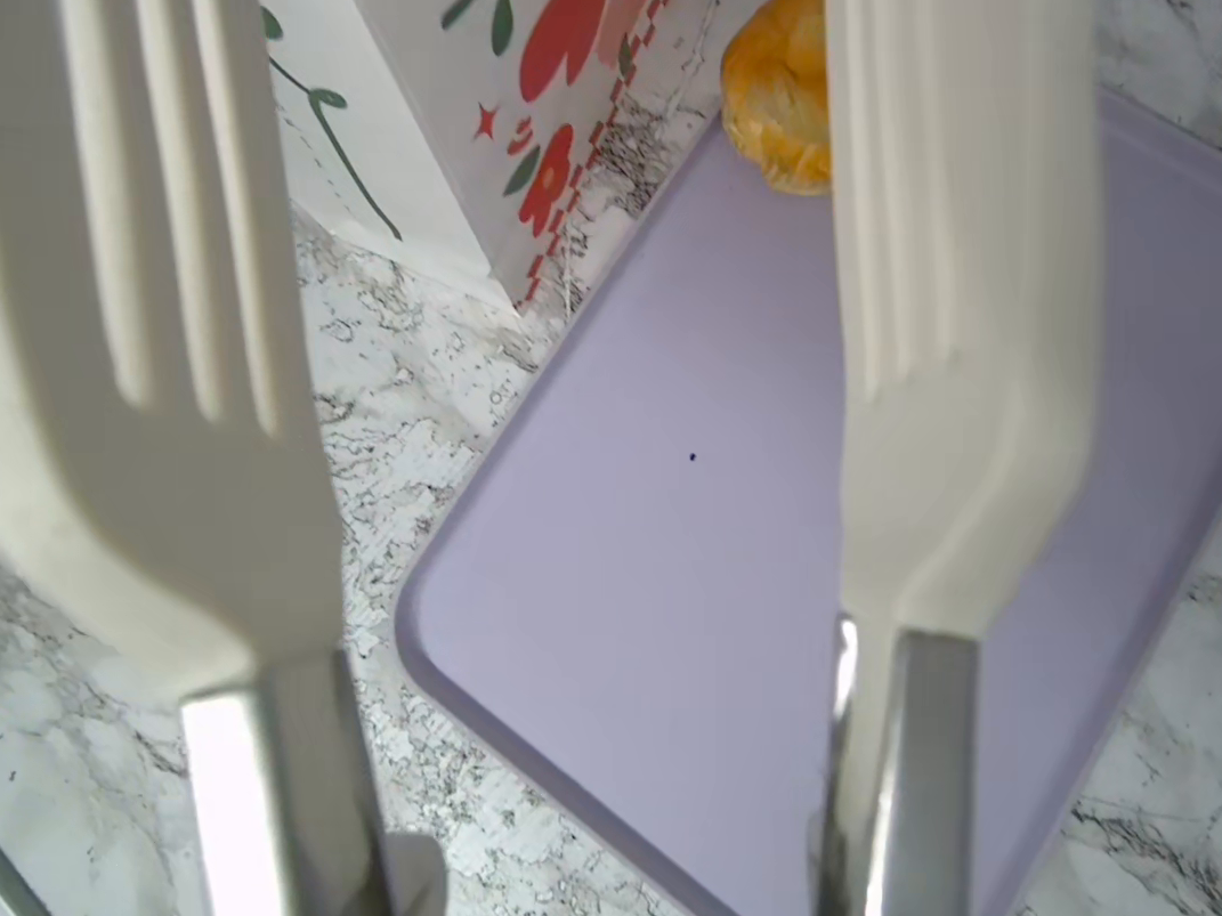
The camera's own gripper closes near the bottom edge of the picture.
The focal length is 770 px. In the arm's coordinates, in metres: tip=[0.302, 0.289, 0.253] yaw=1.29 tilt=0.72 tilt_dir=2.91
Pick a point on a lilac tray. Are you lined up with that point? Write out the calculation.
Lilac tray: pixel (618, 598)
Spot straight below the gripper: (656, 703)
Offset right in the picture ≈ -0.016 m
Offset up in the picture ≈ 0.041 m
Picture right, in the arm's axes = (cos(yaw), sin(yaw)) = (cos(1.29), sin(1.29)) = (0.277, 0.961)
Picture up, in the arm's axes = (-sin(yaw), cos(yaw)) = (-0.961, 0.277)
Move = offset right × picture right + offset up × picture up = -0.016 × (0.277, 0.961) + 0.041 × (-0.961, 0.277) = (-0.044, -0.004) m
Target = tip + move = (0.302, 0.289) + (-0.044, -0.004) = (0.258, 0.285) m
Distance to move = √((-0.044)² + (-0.004)²) = 0.044 m
Lined up (within 0.02 m)? 0.044 ≥ 0.02, so no
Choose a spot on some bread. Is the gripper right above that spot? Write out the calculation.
Bread: pixel (778, 51)
Spot straight below the gripper: (656, 703)
Offset right in the picture ≈ 0.053 m
Offset up in the picture ≈ 0.248 m
Picture right, in the arm's axes = (cos(yaw), sin(yaw)) = (cos(1.29), sin(1.29)) = (0.277, 0.961)
Picture up, in the arm's axes = (-sin(yaw), cos(yaw)) = (-0.961, 0.277)
Move = offset right × picture right + offset up × picture up = 0.053 × (0.277, 0.961) + 0.248 × (-0.961, 0.277) = (-0.224, 0.120) m
Target = tip + move = (0.302, 0.289) + (-0.224, 0.120) = (0.078, 0.409) m
Distance to move = √((-0.224)² + 0.120²) = 0.254 m
Lined up (within 0.02 m)? 0.254 ≥ 0.02, so no
